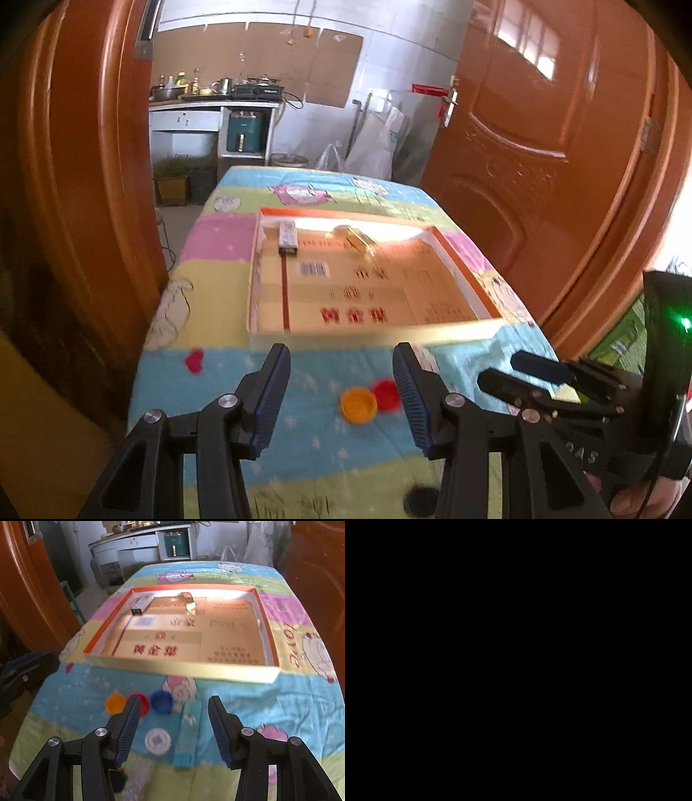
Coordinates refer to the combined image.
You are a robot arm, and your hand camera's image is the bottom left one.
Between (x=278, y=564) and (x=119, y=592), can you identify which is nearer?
(x=119, y=592)

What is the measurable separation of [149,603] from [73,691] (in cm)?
25.5

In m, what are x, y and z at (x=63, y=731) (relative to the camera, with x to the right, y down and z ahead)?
(-0.165, 0.106, 0.198)

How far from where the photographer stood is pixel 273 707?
0.591 ft

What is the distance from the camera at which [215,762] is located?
0.503ft

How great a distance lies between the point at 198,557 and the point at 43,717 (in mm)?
2026

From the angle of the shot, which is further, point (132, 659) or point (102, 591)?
point (102, 591)

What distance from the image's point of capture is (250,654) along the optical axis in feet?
0.785

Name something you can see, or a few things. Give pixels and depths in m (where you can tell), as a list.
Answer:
- white cap (158, 740): 0.170 m
- blue cap (161, 701): 0.207 m
- red cap (143, 703)
- shallow orange-rimmed tray (266, 630): 0.242 m
- slim white-and-black box (141, 603): 0.355 m
- patterned cloth (302, 709): 0.168 m

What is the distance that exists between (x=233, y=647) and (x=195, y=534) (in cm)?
192.7

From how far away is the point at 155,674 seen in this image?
0.808ft

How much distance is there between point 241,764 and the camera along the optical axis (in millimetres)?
63

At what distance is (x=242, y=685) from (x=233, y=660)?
0.149 feet

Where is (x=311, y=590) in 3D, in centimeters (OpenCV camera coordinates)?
(65.4, -32.9, 53.9)

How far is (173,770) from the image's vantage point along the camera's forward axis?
15.6cm

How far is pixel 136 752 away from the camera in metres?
0.175

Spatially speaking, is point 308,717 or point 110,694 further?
point 110,694

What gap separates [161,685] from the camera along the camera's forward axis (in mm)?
232
